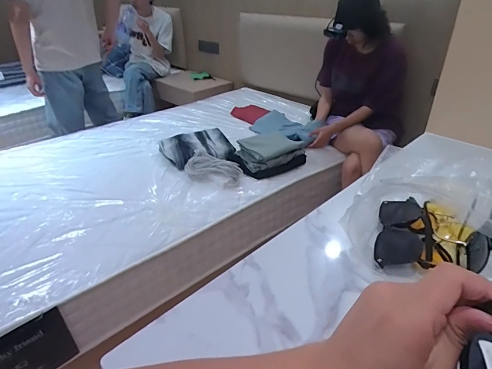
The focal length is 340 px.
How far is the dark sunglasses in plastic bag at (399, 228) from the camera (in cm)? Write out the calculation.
Edge pixels: (410, 197), (410, 263)
Real size ~ 9.1 cm
Size in pixels = 263 - 197 = 66 px
Depth = focal length * real size / size in pixels = 340 * 9.1 / 66 = 46.9 cm
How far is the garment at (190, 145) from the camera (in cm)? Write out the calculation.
Edge pixels: (164, 156), (228, 140)
Real size ~ 31.4 cm
Size in pixels = sqrt((228 - 164)**2 + (156 - 140)**2) = 66 px
Depth = focal length * real size / size in pixels = 340 * 31.4 / 66 = 161.8 cm
